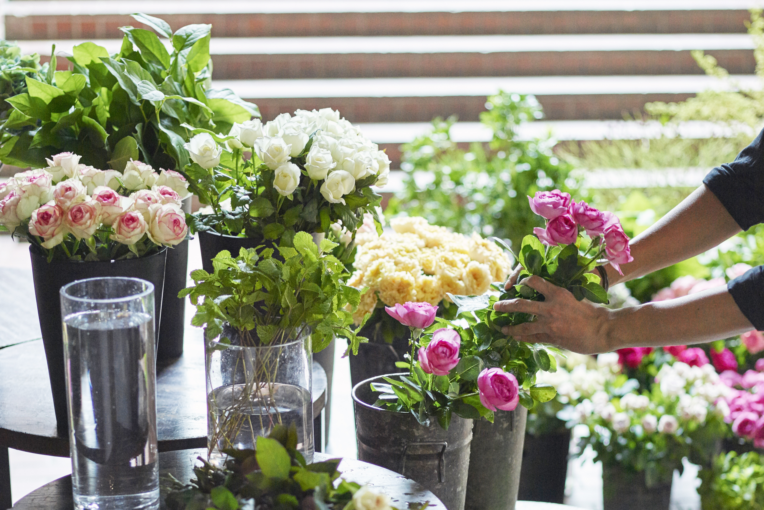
### Compute the depth of the clear glass cylinder vase at (258, 392) in camera coordinates.
A: 3.47 m B: 1.58 m
B

### Please determine how far apart the black conical flower pot at (52, 306) and the clear glass cylinder vase at (258, 392) are.
A: 0.16 m B: 0.35 m
B

### How far from the camera would you say the black conical flower pot at (52, 306) is?
A: 1.66 m B: 2.91 m
A

